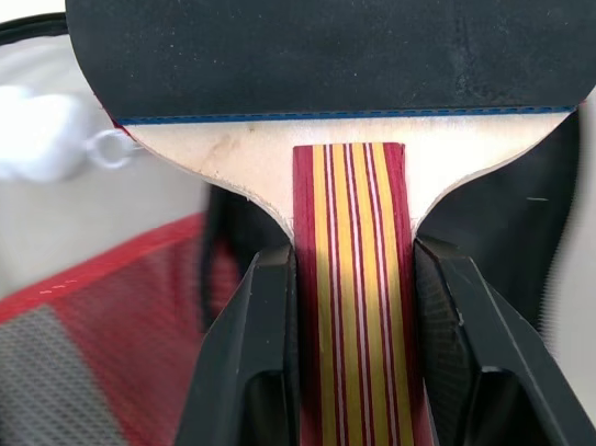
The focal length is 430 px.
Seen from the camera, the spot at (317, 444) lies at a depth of 7.7 cm.
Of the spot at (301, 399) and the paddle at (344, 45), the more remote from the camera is the paddle at (344, 45).
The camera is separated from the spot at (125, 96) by 9.9 cm.
